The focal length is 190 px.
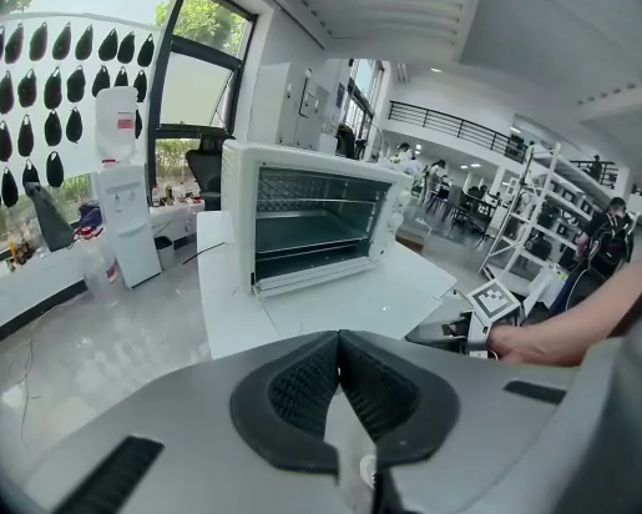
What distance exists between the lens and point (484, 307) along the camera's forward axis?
0.743 feet

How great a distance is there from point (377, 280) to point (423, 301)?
13.3 centimetres

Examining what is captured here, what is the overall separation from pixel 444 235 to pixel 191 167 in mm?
3554

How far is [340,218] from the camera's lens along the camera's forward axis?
0.594 meters

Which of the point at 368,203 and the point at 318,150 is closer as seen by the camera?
the point at 368,203

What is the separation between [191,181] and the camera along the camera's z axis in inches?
73.32

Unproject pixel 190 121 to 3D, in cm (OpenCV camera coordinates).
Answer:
(-141.1, -137.8, 148.4)

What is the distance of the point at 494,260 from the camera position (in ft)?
7.583

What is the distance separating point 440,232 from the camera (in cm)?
288.3

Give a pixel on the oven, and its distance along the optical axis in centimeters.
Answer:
(316, 222), 55.1 centimeters

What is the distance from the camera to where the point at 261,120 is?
1637 mm

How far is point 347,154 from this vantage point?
11.570 ft

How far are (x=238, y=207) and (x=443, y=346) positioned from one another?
400 mm

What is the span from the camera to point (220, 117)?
1.777 metres

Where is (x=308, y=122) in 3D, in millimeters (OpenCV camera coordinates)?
(-174, -1589, 1926)

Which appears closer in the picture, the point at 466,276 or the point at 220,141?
the point at 220,141

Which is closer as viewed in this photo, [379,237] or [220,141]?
[379,237]

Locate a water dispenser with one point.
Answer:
[121, 203]

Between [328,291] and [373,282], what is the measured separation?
133mm
